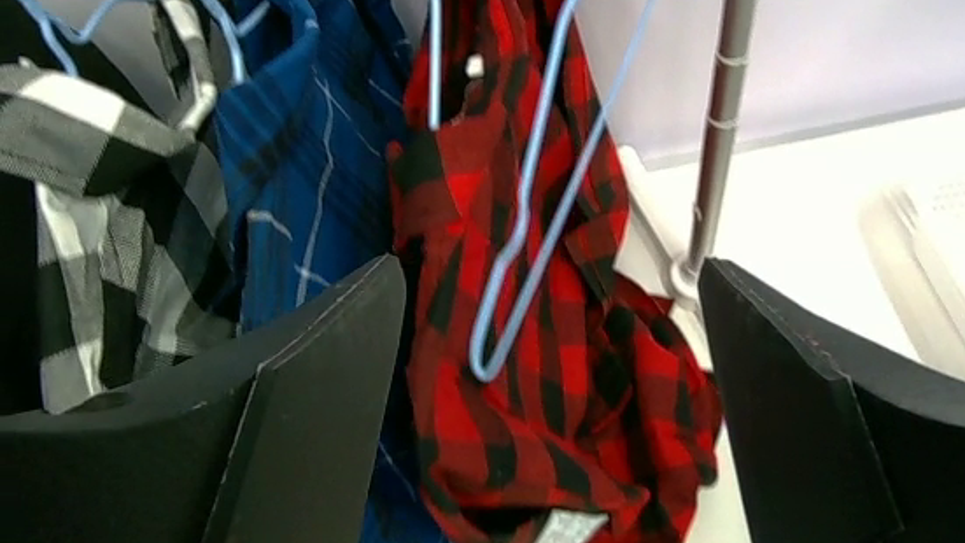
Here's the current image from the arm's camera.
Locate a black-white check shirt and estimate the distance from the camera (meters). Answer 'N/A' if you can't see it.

<79, 219>, 0.281 meters

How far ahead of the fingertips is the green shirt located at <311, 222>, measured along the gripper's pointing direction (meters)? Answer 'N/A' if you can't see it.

N/A

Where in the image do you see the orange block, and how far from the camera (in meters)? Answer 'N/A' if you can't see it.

N/A

